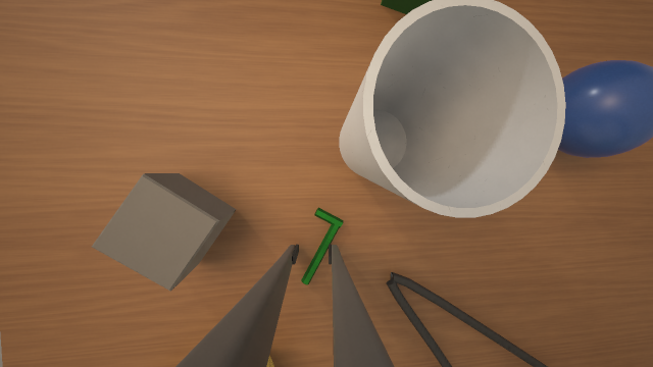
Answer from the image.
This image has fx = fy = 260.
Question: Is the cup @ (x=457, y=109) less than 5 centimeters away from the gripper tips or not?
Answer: nope

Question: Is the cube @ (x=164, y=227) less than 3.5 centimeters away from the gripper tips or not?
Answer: nope

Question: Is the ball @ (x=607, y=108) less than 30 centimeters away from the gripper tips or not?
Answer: yep

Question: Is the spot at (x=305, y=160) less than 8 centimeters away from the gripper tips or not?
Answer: yep

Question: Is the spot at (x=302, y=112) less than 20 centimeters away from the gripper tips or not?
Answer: yep

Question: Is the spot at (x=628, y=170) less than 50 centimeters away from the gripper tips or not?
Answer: yep

